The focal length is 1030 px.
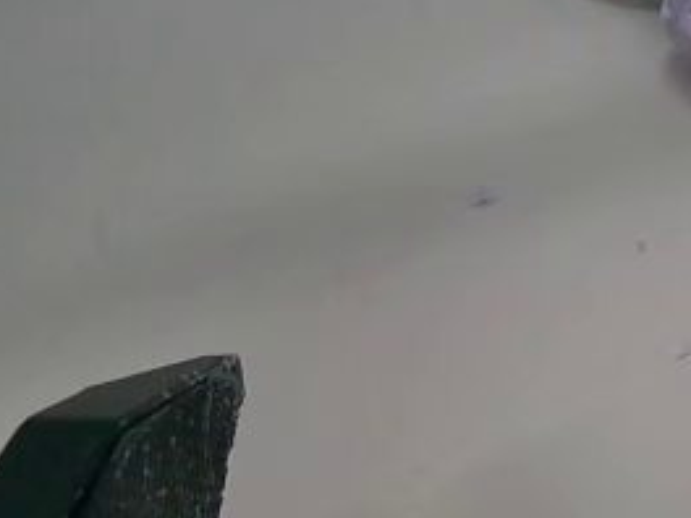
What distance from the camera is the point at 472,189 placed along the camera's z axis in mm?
169

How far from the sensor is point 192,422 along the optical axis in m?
0.09

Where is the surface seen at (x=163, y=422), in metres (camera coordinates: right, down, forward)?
(-0.014, 0.013, 0.085)

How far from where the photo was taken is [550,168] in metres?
0.17

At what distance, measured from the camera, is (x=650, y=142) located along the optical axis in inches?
6.81

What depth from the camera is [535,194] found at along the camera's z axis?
16.7 cm

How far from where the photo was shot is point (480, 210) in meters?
0.17

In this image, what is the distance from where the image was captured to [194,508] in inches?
3.66

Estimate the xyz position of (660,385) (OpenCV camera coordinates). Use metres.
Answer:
(0.043, 0.017, 0.135)

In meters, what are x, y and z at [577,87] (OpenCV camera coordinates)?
(0.043, -0.032, 0.186)

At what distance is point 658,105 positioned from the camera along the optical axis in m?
0.18

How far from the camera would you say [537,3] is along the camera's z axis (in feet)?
0.68
